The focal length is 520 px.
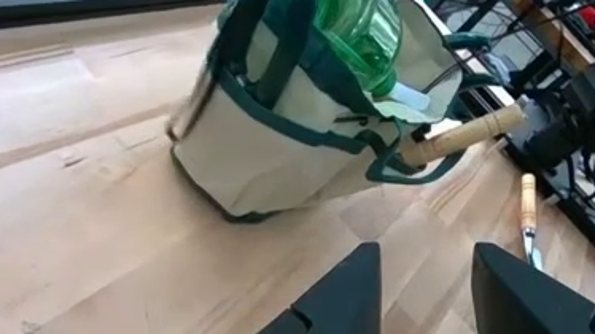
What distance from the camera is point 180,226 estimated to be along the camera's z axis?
0.351m

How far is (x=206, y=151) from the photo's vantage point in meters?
0.339

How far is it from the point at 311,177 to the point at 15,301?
0.168m

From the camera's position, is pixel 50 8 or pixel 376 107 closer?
pixel 376 107

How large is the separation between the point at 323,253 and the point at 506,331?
33.0 cm

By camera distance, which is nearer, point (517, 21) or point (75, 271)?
point (75, 271)

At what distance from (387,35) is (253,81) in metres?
0.088

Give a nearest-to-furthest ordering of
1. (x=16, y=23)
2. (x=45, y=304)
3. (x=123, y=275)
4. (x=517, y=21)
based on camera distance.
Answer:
(x=45, y=304)
(x=123, y=275)
(x=16, y=23)
(x=517, y=21)

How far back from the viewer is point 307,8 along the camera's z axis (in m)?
0.274

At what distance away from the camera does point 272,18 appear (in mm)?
297

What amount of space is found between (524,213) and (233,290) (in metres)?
0.416

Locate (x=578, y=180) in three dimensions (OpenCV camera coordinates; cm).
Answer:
(42.1, 2.0, 71.9)

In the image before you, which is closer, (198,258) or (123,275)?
(123,275)

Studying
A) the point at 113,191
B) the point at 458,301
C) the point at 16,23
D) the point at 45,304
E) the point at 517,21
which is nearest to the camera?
the point at 45,304

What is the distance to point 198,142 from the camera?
33.9cm

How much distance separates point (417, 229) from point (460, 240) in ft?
0.199

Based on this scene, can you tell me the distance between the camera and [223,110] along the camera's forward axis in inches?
12.23

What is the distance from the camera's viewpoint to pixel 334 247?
1.356 feet

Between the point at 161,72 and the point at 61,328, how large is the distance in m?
0.219

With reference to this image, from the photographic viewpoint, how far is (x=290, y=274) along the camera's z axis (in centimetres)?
37.3

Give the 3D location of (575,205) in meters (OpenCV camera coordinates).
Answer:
(0.394, 0.055, 0.681)

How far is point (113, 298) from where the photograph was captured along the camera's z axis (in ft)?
0.982

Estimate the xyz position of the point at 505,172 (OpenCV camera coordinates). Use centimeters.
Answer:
(28.2, 0.7, 66.8)
